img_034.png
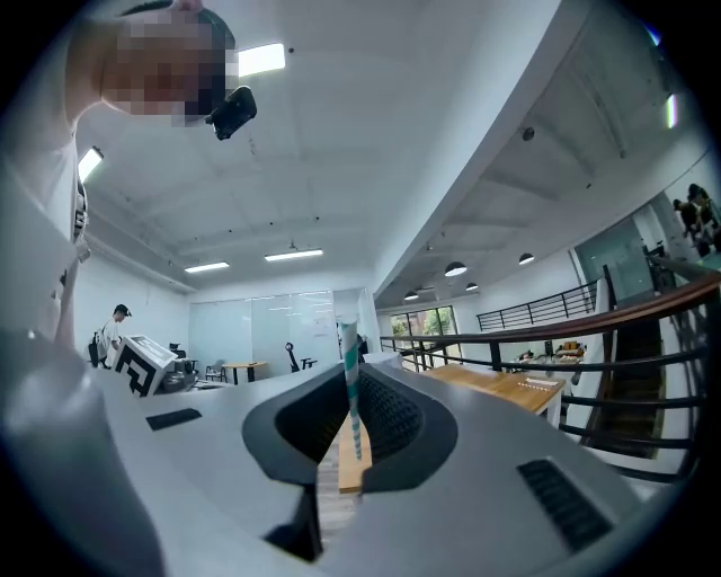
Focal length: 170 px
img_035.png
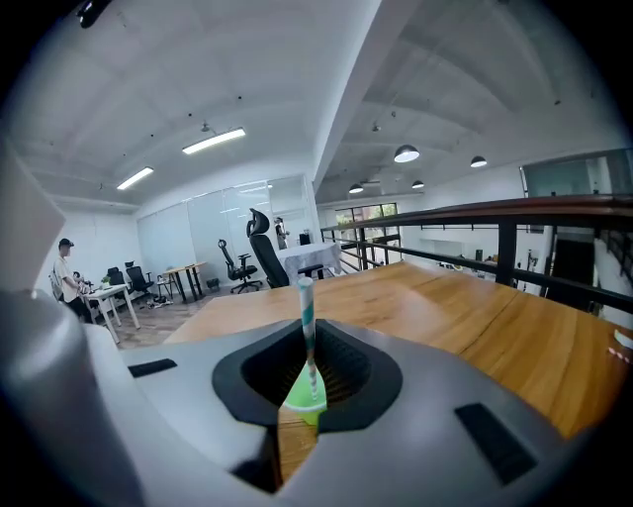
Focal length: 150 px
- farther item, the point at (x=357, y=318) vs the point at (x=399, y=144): the point at (x=399, y=144)
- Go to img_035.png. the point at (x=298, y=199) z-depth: 374cm
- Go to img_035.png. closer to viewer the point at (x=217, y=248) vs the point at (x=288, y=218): the point at (x=217, y=248)
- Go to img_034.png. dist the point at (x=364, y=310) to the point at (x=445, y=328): 497cm
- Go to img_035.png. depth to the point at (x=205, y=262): 308cm
